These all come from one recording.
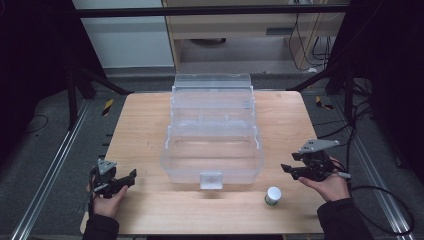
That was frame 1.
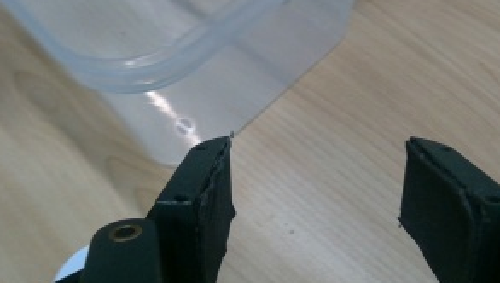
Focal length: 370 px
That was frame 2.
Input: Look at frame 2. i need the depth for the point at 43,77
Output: Around 26.4 cm.
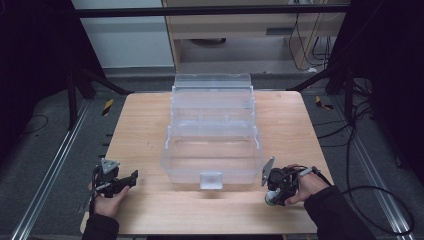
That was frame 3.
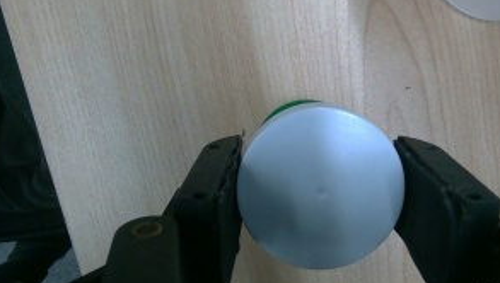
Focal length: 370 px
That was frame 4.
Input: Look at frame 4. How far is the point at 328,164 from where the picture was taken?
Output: Around 8.2 cm.
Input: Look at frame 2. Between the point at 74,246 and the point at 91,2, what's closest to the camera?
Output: The point at 74,246.
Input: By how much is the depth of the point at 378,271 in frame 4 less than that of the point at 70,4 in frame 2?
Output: 15.0 cm.
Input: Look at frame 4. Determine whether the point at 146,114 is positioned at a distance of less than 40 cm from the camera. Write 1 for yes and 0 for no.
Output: 1
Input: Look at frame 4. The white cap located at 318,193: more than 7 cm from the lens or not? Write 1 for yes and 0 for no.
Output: 1
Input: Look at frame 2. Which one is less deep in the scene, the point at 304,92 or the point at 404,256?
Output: The point at 404,256.
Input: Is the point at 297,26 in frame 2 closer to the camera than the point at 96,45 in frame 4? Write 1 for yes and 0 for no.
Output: 0
